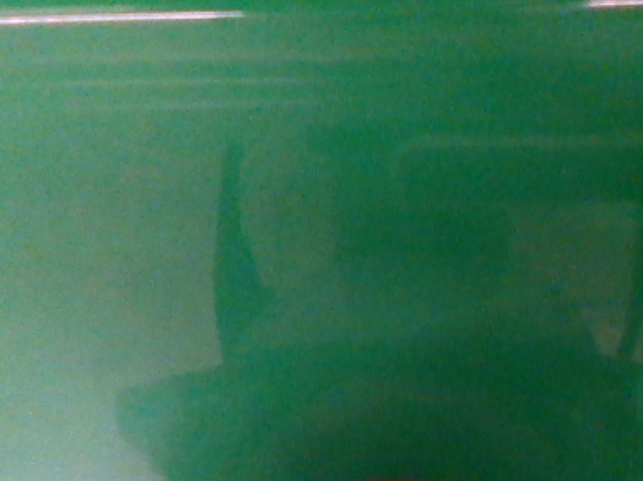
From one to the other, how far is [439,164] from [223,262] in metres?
0.038

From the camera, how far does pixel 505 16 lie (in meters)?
0.161

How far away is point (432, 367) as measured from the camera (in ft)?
0.541

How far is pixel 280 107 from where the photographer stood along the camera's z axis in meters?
0.165

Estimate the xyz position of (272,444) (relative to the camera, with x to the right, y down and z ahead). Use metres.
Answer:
(-0.008, 0.033, 0.168)

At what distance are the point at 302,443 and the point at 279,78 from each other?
59 millimetres

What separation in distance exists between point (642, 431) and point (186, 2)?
0.099 m

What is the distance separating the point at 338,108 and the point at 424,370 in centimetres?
4.4

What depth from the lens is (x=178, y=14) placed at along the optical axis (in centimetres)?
16.5

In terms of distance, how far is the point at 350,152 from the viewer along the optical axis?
16.4cm

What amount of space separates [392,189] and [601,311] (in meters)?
0.039

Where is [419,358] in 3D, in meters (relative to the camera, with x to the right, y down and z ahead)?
(0.016, 0.019, 0.165)

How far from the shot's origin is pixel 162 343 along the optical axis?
6.65 inches

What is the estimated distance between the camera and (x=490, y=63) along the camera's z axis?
0.161m

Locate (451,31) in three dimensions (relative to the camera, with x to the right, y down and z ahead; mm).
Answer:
(20, -32, 162)

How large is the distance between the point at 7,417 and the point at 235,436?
0.037 m

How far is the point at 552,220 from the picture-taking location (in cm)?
16.2

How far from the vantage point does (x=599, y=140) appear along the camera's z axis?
16.0cm
